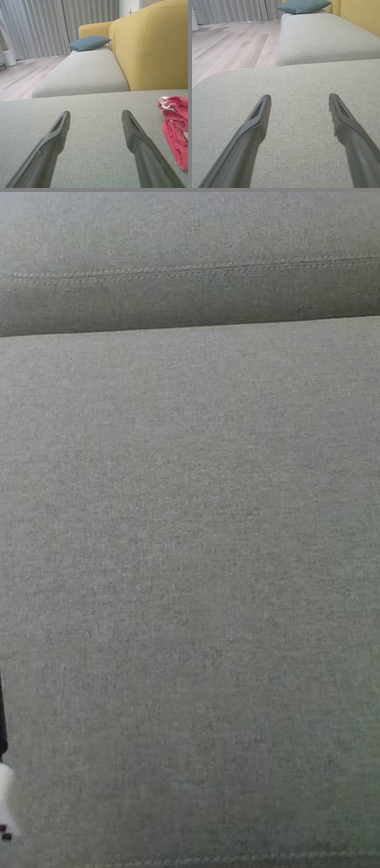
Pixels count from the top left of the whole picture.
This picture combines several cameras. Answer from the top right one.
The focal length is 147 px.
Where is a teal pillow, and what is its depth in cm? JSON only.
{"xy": [303, 4], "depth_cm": 158.0}
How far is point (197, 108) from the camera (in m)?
0.32
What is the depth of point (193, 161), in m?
0.21
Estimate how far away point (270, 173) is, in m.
0.20
